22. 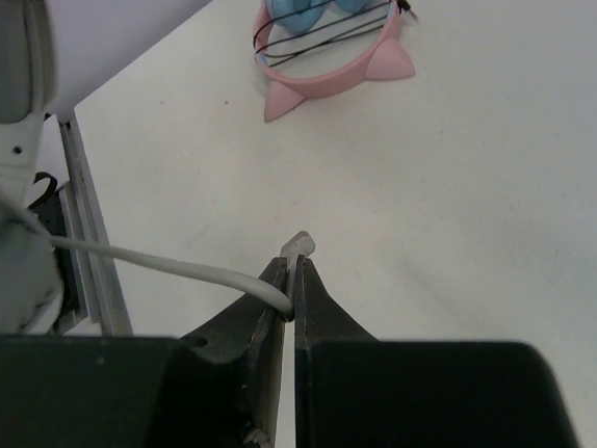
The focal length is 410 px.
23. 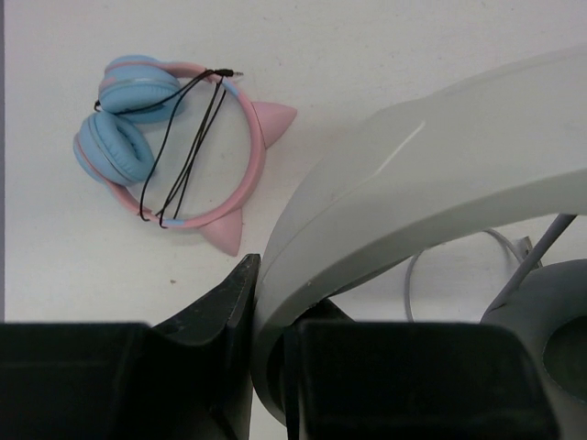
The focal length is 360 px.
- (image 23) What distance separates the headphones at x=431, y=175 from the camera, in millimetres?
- Approx. 63 millimetres
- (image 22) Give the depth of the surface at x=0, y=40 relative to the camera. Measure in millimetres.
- Approx. 187 millimetres
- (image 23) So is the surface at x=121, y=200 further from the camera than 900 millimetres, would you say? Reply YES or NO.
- NO
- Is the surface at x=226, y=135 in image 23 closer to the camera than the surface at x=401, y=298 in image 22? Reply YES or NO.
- NO
